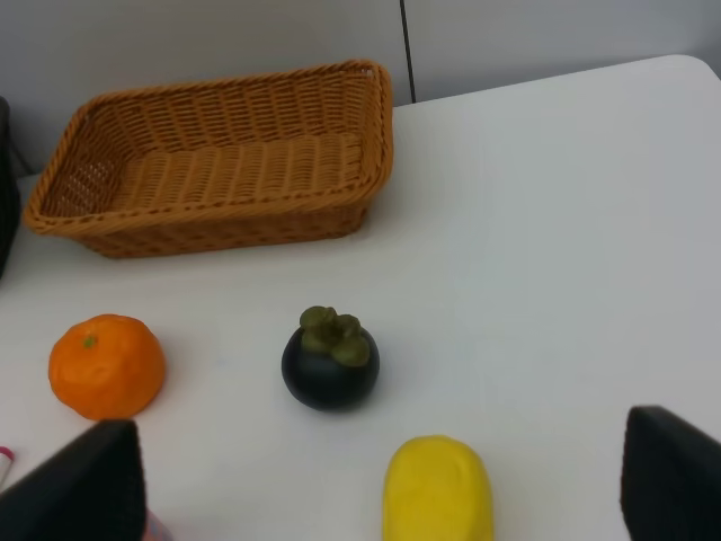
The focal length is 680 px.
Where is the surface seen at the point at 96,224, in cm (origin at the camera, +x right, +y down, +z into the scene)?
(-19.8, -3.5, 51.4)

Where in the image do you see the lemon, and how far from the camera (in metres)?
(438,490), 0.334 metres

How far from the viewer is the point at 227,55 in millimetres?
692

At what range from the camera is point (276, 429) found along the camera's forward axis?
1.445 ft

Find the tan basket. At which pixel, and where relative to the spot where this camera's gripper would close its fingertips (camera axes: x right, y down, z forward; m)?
[215,158], offset (-0.148, -0.142, 0.558)

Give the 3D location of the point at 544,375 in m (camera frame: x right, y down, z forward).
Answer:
(0.117, 0.067, 0.443)

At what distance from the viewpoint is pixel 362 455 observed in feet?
1.38

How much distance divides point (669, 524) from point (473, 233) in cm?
44.7

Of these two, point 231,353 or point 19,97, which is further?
point 19,97

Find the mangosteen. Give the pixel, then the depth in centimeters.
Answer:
[329,361], 41.1 centimeters

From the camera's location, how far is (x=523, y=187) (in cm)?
57.5

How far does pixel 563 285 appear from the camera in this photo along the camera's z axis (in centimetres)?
49.4

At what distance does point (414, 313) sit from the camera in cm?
49.4

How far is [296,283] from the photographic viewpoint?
0.53 m

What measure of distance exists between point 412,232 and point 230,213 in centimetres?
14.7

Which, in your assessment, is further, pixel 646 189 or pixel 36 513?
pixel 646 189

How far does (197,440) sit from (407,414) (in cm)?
13.6

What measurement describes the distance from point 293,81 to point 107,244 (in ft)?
0.75

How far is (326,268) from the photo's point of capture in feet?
1.77

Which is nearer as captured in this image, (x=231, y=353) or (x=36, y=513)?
(x=36, y=513)

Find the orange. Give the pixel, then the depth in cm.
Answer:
[107, 365], 44.0 cm
